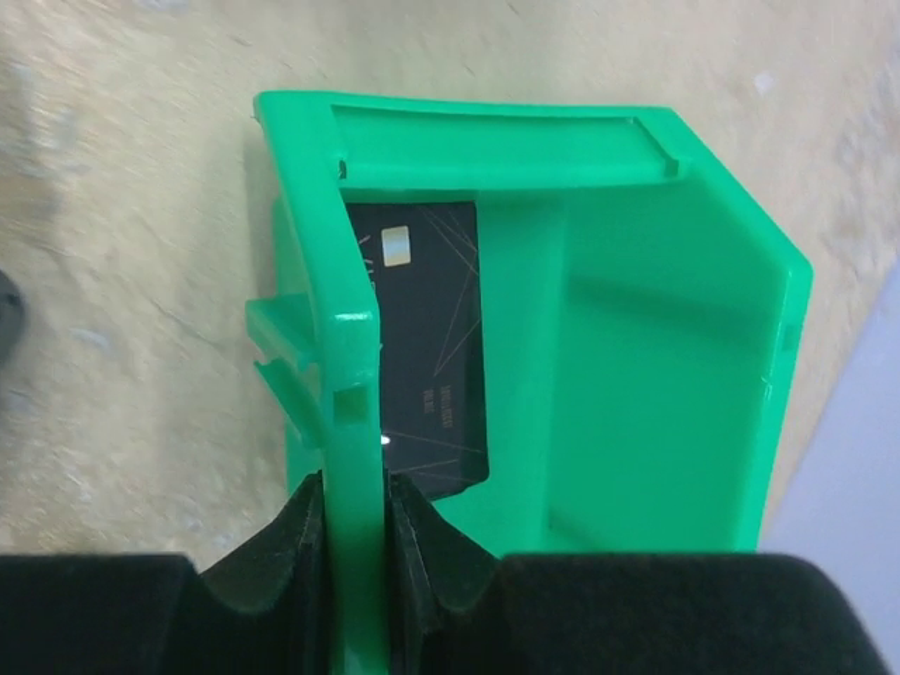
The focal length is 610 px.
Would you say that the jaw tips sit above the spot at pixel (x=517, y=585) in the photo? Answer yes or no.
Yes.

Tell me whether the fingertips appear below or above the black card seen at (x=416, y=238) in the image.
The fingertips appear below the black card seen at (x=416, y=238) in the image.

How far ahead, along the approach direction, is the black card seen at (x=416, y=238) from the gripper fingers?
The black card seen at (x=416, y=238) is 5.5 cm ahead.

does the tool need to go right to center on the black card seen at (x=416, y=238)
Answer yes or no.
Yes

